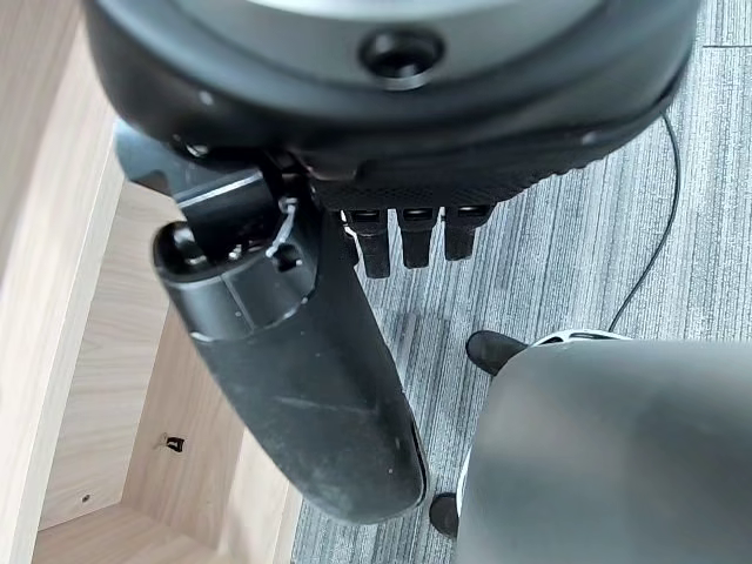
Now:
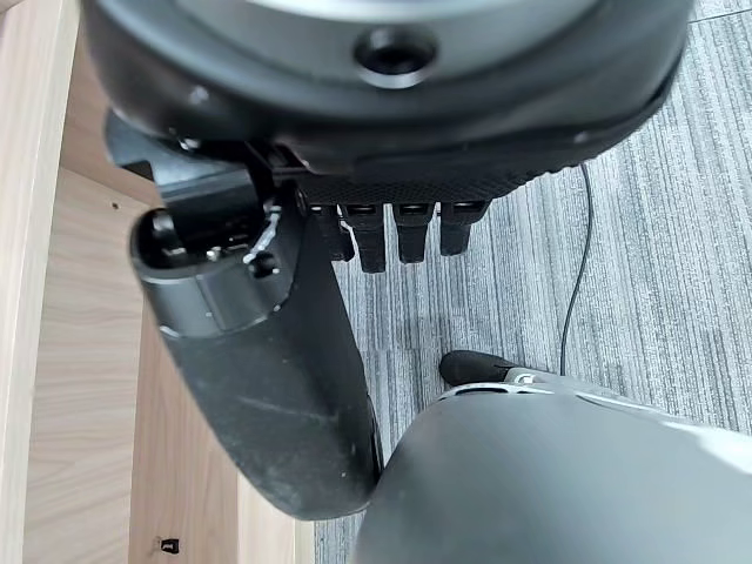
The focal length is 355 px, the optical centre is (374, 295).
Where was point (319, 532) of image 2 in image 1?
hidden
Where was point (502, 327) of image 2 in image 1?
[540, 318]
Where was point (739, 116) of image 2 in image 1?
out of view
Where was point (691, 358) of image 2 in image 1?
hidden
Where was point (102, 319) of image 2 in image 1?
[151, 219]
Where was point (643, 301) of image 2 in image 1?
[693, 326]
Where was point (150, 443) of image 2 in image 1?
[174, 347]
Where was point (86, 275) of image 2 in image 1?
hidden
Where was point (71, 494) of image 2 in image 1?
[94, 375]
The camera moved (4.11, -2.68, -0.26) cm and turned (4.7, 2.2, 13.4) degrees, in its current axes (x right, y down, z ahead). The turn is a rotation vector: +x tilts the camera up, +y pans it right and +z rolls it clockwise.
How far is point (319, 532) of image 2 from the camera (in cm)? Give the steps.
Same point in image 1: hidden, so can't triangulate
Estimated depth ~ 59.1 cm
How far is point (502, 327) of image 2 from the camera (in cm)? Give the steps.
Same point in image 1: (540, 318)
Lens distortion: small
With the camera's turn undone = (540, 318) rotated by (-4.7, -2.2, -13.4) degrees = (529, 309)
Shift in x = 529 - 502 = 27 px
Pixels from centre = 529 - 374 = 155 px
Depth = (focal length * move right - pixels from centre * move ahead) / shift = (355 * 4.11 - 155 * (-0.26)) / 27 = (1459.05 - (-40.3)) / 27 = 1499.35 / 27 = 55.5 cm
